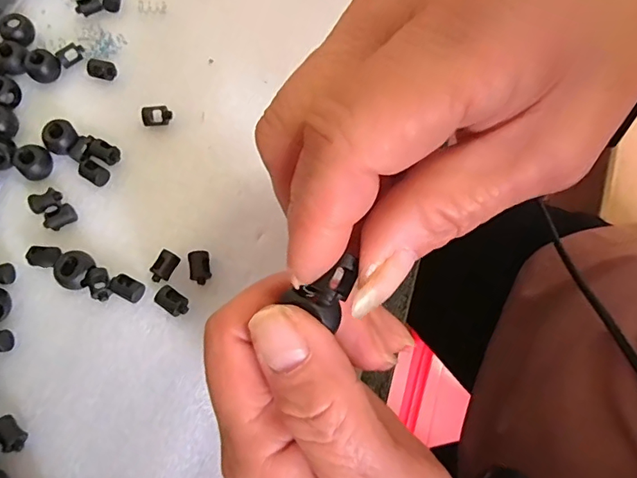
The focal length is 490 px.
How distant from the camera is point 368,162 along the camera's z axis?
0.334 ft

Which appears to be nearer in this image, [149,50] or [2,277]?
[2,277]

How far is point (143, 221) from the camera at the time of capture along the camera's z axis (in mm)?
229

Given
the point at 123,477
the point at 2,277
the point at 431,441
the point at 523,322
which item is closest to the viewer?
the point at 123,477

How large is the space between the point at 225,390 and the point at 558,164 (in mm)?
103

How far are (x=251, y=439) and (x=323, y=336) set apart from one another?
0.112 feet

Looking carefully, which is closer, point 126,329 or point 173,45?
point 126,329

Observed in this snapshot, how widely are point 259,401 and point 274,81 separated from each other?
0.572 feet

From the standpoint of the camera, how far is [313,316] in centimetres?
12.9

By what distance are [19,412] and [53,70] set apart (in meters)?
0.174

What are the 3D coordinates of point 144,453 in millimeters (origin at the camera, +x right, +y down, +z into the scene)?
(-71, 88, 195)

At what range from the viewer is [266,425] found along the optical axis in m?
0.131

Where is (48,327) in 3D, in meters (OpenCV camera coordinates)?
(-0.121, 0.039, 0.210)

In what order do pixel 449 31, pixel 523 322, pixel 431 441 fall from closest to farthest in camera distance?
pixel 449 31, pixel 523 322, pixel 431 441

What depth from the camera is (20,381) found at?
203mm

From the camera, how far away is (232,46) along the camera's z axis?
0.861ft

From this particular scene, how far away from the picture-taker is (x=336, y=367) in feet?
0.411

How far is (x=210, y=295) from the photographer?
0.707ft

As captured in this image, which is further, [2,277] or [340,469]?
[2,277]

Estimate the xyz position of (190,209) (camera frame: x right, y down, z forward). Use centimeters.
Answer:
(-6.3, -1.5, 23.4)

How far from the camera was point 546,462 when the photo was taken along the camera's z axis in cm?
28.5

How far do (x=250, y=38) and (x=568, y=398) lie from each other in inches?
10.75

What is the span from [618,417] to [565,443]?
32 millimetres
